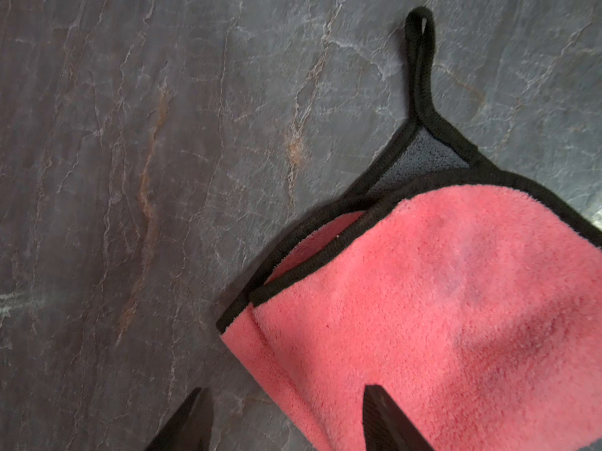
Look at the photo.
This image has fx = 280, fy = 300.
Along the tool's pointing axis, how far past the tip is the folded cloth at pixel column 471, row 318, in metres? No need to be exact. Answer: Roughly 0.04 m.
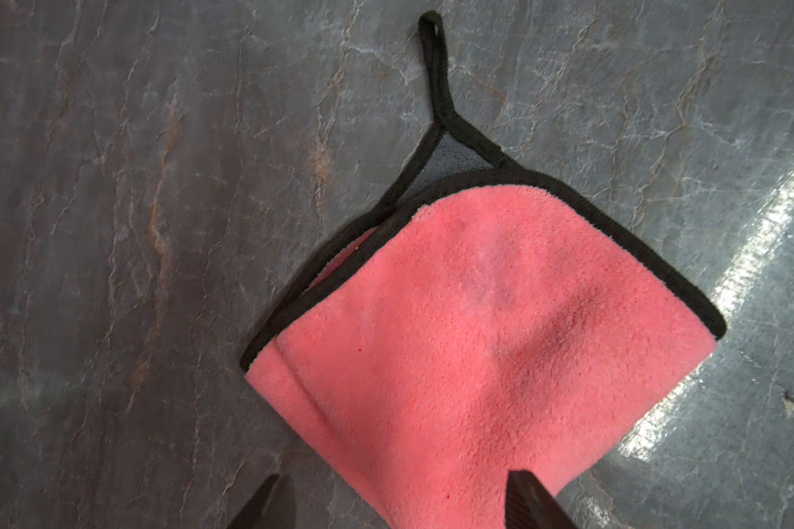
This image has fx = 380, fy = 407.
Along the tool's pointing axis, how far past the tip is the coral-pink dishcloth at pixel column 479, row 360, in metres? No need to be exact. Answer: Roughly 0.08 m.
